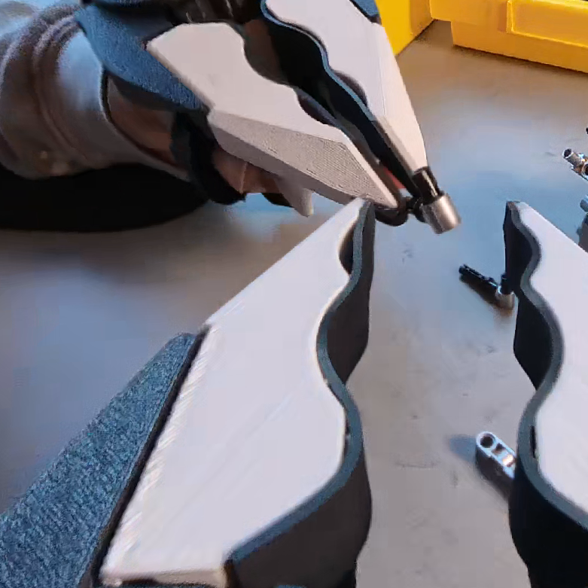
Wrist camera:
Depth reading at pixel (222, 142)? Round it. 19 cm
How far away does pixel (16, 482) sit from the point where this was shot? Round it. 25 cm
Pixel (255, 155) — depth? Round it. 19 cm
In three-dimensional space, how far apart are pixel (559, 289) and pixel (407, 415)? Round it. 14 cm
What's the front-to-back distance from pixel (559, 289) to pixel (22, 355), relative to the camera? Round it. 20 cm
Along the viewing direction, how far away is pixel (407, 415)? Round it. 23 cm
Depth to pixel (301, 437), please. Round it. 8 cm
